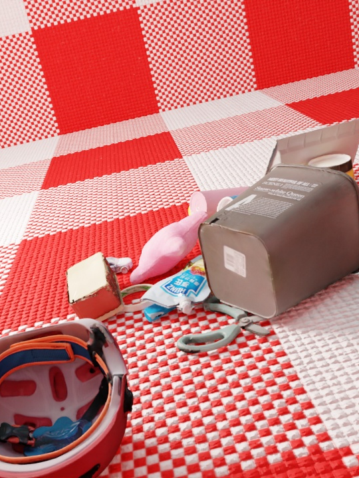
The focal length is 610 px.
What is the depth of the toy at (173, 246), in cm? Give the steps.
Opposite edges: (130, 281), (206, 212)
Physical span parallel to the image plane ≈ 20.8 cm
Span in pixels = √((206 - 130)² + (281 - 212)²) = 103 px
Depth = focal length × physical span / span in pixels = 610 × 20.8 / 103 = 123.2 cm
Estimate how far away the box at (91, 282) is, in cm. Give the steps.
Opposite edges: (79, 262), (107, 318)
Physical span parallel to the image plane ≈ 11.8 cm
Span in pixels = √((107 - 79)² + (318 - 262)²) = 63 px
Depth = focal length × physical span / span in pixels = 610 × 11.8 / 63 = 114.3 cm
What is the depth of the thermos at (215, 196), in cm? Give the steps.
Opposite edges: (192, 194), (246, 189)
Physical span parallel to the image plane ≈ 12.7 cm
Span in pixels = √((246 - 192)² + (194 - 189)²) = 54 px
Depth = focal length × physical span / span in pixels = 610 × 12.7 / 54 = 143.5 cm
